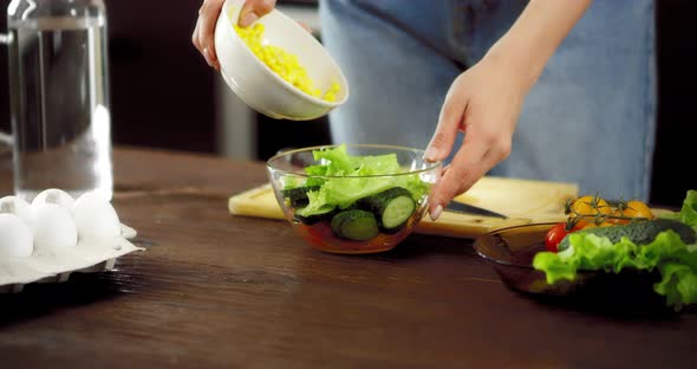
Q1. Estimate the distance from the camera to the clear glass bowl near (323, 222).
A1. about 132 cm

Q2. Tell me the distance from the viewpoint to the glass plate near (580, 290).
A2. about 117 cm

Q3. What's the range from the camera to the sliced cucumber near (391, 208)?
A3. about 131 cm

